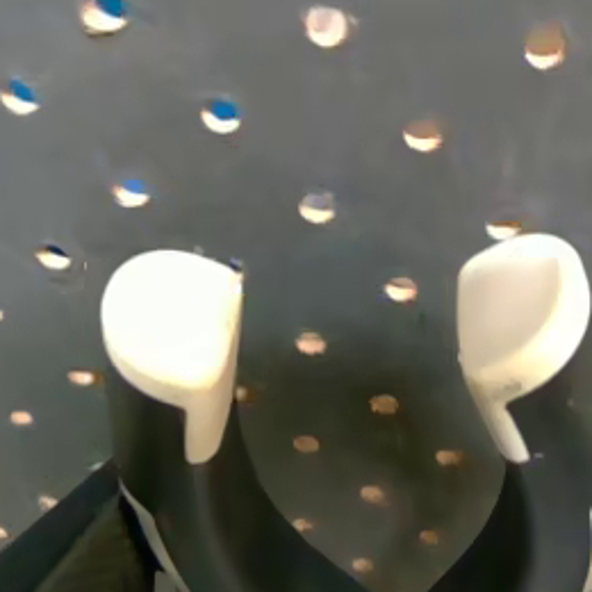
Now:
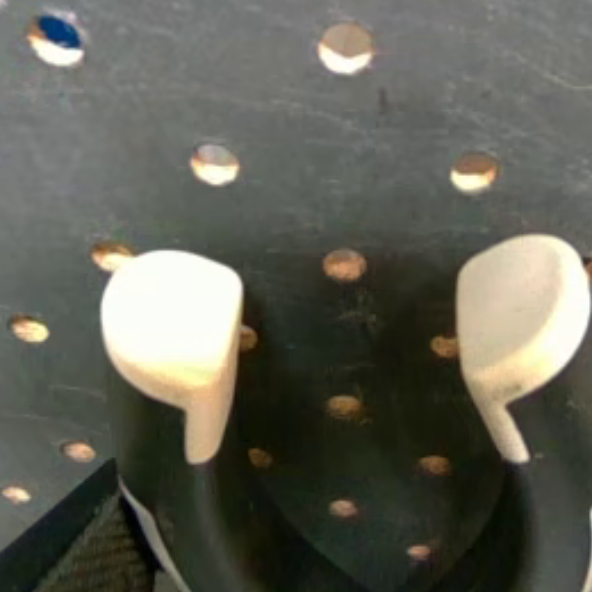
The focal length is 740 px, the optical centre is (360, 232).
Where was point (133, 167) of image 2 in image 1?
[258, 341]
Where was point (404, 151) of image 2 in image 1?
[429, 343]
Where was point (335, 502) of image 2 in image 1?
[355, 560]
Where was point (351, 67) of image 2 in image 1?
[403, 298]
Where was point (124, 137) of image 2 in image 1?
[256, 325]
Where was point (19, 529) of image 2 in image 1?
on the gripper
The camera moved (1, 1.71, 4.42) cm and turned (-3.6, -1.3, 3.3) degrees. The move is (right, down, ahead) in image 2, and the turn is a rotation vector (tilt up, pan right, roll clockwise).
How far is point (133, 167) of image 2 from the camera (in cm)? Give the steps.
Same point in image 1: (258, 341)
Lens distortion: small
Without the rotation = (258, 341) rotated by (3.6, 1.3, -3.3) degrees = (281, 299)
Disparity in x = 281 - 133 = 148 px
Pixels from centre = 281 - 360 = -79 px
Depth = (focal length * move right - pixels from centre * move ahead) / disparity = (740 * 1 - (-79) * 4.42) / 148 = (740 - (-349.18)) / 148 = 1089.18 / 148 = 7.4 cm
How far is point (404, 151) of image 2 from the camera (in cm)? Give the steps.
Same point in image 1: (429, 343)
Lens distortion: small
Without the rotation = (429, 343) rotated by (3.6, 1.3, -3.3) degrees = (450, 291)
Disparity in y = 291 - 151 = 140 px
Pixels from centre = 291 - 232 = 59 px
Depth = (focal length * move down - pixels from centre * move ahead) / disparity = (740 * 1.71 - 59 * 4.42) / 140 = (1265.4 - 260.78) / 140 = 1004.62 / 140 = 7.2 cm
